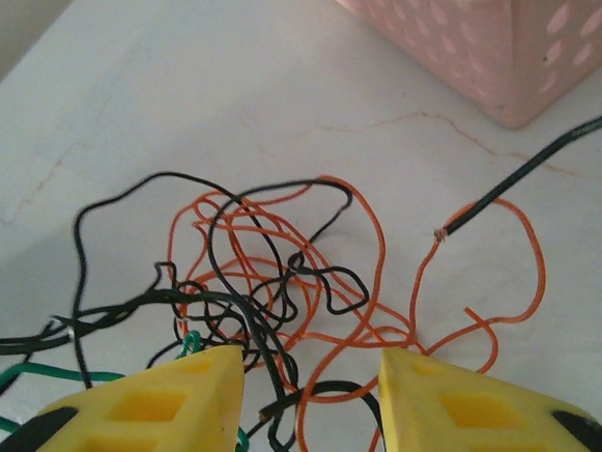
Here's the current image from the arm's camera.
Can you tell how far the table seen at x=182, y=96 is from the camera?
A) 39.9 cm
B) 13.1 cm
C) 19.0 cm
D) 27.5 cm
D)
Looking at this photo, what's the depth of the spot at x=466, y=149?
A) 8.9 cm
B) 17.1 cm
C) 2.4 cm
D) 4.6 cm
B)
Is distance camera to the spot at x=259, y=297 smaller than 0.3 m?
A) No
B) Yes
B)
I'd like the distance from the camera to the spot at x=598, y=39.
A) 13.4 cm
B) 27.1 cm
A)
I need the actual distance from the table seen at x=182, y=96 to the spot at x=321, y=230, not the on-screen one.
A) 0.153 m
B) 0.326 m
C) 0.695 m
A)
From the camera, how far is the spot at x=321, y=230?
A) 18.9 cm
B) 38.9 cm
A)
